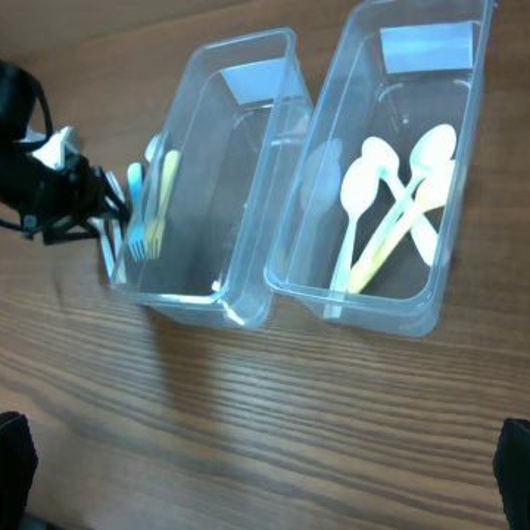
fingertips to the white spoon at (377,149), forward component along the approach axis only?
422 mm.
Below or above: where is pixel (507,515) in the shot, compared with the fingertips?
Below.
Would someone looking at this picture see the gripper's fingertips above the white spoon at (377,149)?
No.
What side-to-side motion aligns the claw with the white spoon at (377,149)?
114 mm right.
